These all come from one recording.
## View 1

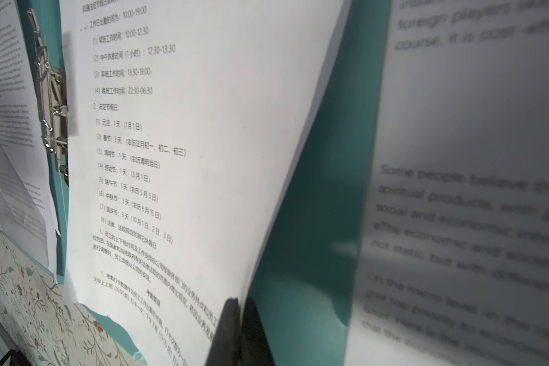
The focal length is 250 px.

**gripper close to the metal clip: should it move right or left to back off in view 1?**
right

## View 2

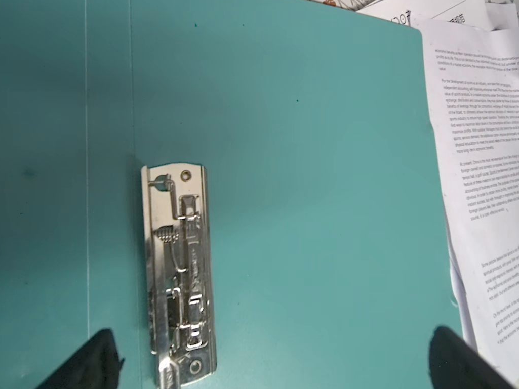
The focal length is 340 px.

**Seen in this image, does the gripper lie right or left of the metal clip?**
right

